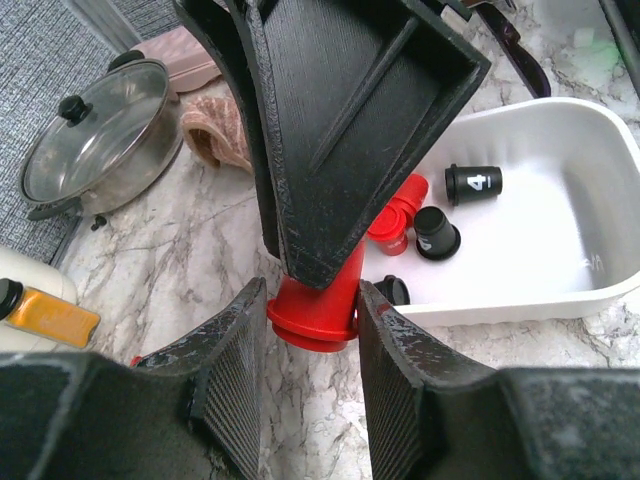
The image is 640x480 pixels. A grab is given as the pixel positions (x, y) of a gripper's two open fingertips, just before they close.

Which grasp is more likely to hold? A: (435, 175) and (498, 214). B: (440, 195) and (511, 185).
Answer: B

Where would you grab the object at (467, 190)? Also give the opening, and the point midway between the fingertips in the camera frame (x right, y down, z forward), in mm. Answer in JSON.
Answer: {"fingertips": [[437, 192], [514, 190]], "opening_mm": 64, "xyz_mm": [135, -44, 342]}

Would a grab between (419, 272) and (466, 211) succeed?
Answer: Yes

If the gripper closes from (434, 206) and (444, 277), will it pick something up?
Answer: Yes

